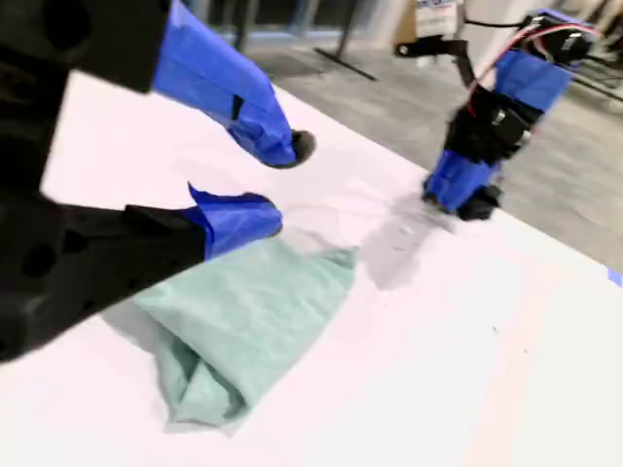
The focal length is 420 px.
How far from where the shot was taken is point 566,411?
0.712ft

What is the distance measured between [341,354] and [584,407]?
0.126m

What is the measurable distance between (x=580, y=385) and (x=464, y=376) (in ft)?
0.203

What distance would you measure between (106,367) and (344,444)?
0.121 m

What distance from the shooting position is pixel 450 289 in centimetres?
26.4

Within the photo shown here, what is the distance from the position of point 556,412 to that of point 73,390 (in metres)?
0.234

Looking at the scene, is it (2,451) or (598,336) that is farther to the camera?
(598,336)

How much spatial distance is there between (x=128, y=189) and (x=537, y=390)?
0.950 feet

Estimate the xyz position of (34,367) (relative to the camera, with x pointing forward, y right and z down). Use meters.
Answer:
(0.206, -0.142, 0.075)

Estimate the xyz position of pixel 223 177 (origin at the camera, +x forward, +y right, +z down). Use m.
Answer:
(0.322, -0.085, -0.040)

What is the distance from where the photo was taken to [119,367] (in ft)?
0.688

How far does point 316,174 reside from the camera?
0.336 metres

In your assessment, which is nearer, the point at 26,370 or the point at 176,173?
the point at 26,370

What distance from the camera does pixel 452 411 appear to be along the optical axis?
21.0 cm

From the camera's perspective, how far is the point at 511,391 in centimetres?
22.1

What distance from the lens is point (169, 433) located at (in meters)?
0.190

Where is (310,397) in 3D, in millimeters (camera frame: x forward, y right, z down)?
(208, -11, 93)

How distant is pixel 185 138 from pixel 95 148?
65 mm

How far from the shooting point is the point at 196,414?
196 millimetres

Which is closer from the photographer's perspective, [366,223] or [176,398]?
[176,398]

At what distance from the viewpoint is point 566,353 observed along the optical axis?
0.240 meters
